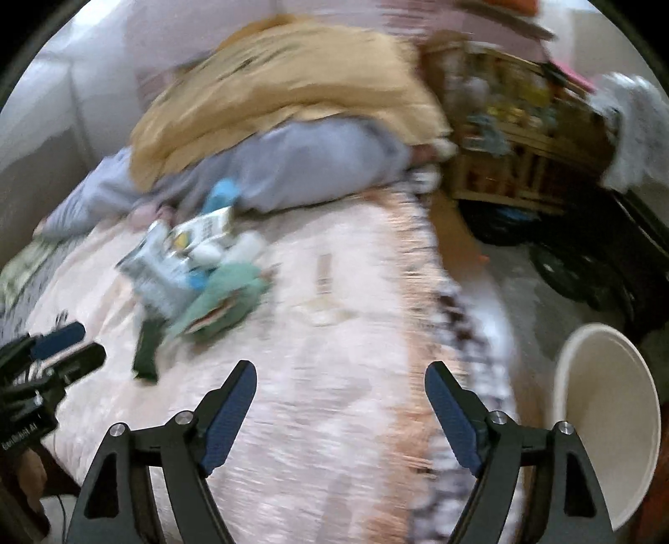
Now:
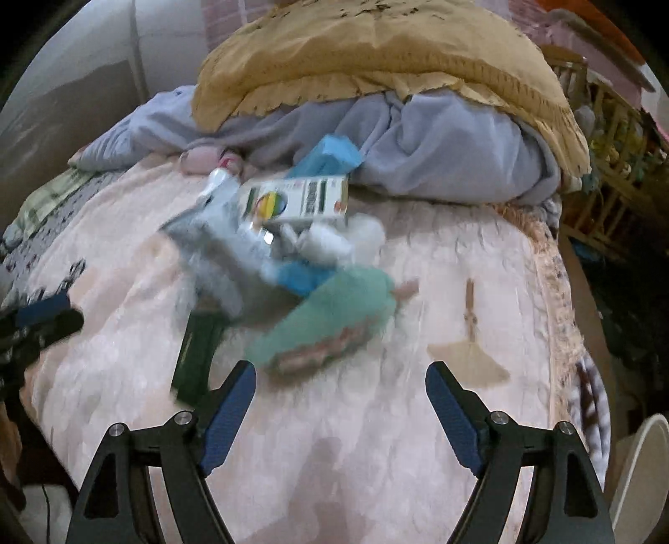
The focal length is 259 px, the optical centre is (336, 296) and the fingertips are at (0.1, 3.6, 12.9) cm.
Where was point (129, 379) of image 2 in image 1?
[108, 377]
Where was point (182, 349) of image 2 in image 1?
[137, 346]
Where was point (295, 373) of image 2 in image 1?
[203, 341]
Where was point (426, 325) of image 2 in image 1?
[290, 293]
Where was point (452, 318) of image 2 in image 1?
[310, 284]
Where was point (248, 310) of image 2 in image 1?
[177, 309]
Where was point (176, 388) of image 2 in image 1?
[136, 371]
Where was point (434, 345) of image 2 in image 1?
[296, 305]
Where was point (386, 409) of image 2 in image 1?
[259, 352]
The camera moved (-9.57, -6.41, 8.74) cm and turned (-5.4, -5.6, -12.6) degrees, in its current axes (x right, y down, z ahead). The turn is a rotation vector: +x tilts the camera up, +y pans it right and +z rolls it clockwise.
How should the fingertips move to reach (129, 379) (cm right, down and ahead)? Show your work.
In image 1: (108, 377)
Lens distortion: too large to triangulate
Depth ≈ 19.0 cm
Right of the camera ≈ -21.0 cm
Down from the camera ≈ 8.4 cm
Offset = (right, down, depth) − fingertips = (-21.0, 8.4, 19.0) − (0.1, 3.6, 12.9) = (-21.1, 4.8, 6.1) cm
If I closed now, would that point be between the fingertips? no
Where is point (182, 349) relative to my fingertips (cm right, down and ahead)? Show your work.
In image 1: (137, 346)
Lens distortion: too large to triangulate
Depth ≈ 19.1 cm
Right of the camera ≈ -13.3 cm
Down from the camera ≈ 4.6 cm
Offset = (right, down, depth) − fingertips = (-13.3, 4.6, 19.1) − (0.1, 3.6, 12.9) = (-13.4, 1.0, 6.2) cm
If I closed now, would that point be between the fingertips? no
